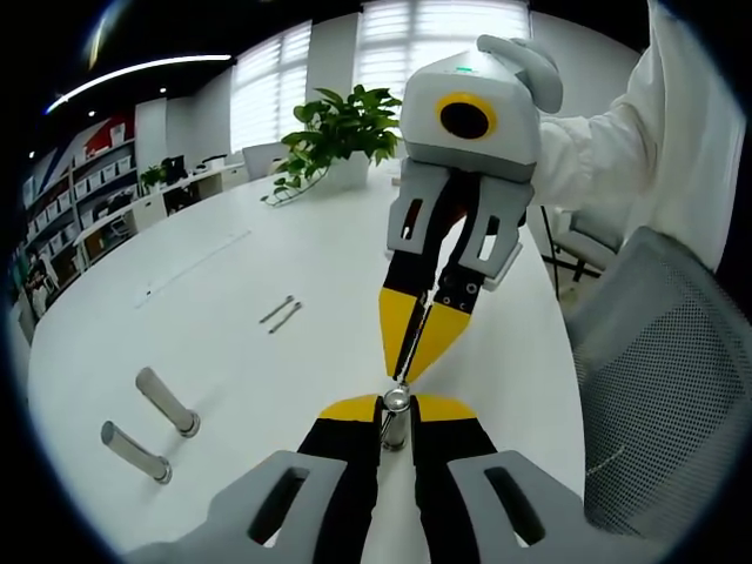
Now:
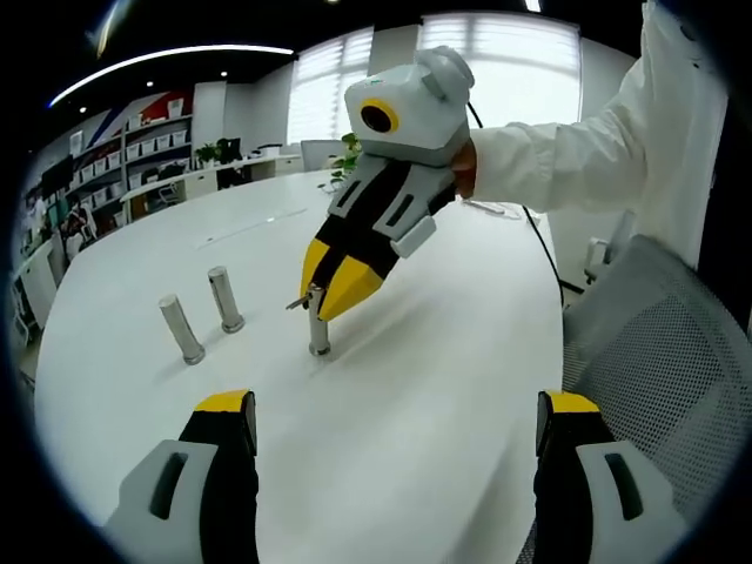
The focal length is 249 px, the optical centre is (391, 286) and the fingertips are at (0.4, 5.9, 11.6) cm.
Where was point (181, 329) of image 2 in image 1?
[134, 455]
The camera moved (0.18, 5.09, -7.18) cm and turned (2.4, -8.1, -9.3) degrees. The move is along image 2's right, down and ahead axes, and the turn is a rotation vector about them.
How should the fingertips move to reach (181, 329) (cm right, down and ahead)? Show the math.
In image 1: (134, 455)
Lens distortion: too large to triangulate
Depth by eye ≈ 15.2 cm
Right of the camera ≈ -17.8 cm
Down from the camera ≈ 3.6 cm
From the fingertips = (right, down, depth) − fingertips = (-17.8, 3.6, 15.2) − (0.4, 5.9, 11.6) = (-18.2, -2.3, 3.6) cm
Between the fingers? no
